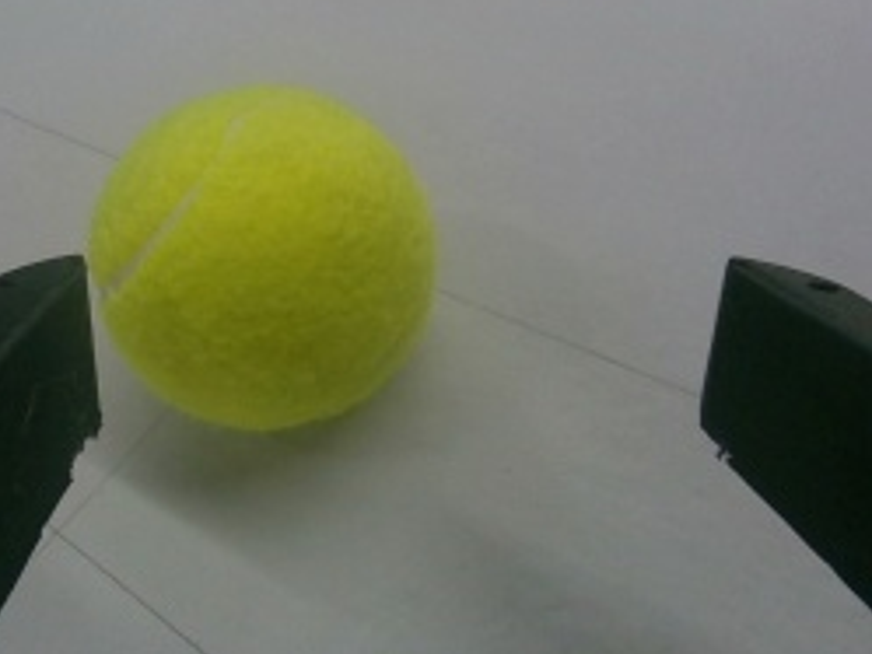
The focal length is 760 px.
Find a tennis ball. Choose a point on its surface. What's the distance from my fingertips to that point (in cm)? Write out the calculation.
Where the fingertips would meet: pixel (388, 302), depth ≈ 11.2 cm
Tennis ball: pixel (260, 243), depth ≈ 12.4 cm
Forward = object depth − fingertip depth = 12.4 − 11.2 = 1.2 cm
Right of the fingertips ≈ -2.0 cm
Down from the fingertips ≈ -0.9 cm
Total distance = √(forward² + right² + down²) = √(1.2² + (-2.0)² + (-0.9)²) = 2.5 cm
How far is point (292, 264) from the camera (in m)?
0.125
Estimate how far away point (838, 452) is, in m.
0.077
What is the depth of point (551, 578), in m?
0.135
